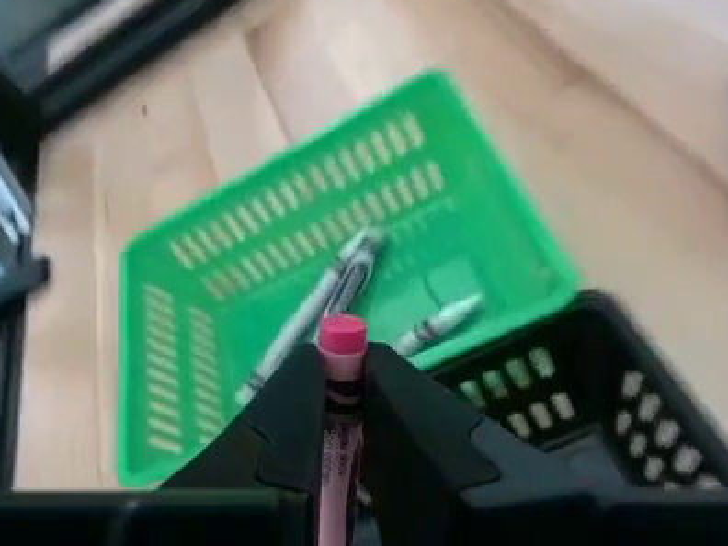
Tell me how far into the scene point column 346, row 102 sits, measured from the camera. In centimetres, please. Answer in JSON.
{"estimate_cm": 33}

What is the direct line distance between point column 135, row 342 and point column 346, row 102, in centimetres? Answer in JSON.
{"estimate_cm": 18}

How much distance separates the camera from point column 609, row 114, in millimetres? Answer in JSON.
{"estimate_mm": 256}

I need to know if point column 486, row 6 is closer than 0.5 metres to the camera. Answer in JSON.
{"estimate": true}

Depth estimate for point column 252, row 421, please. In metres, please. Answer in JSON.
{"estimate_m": 0.07}

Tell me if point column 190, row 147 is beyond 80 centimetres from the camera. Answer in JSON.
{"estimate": false}

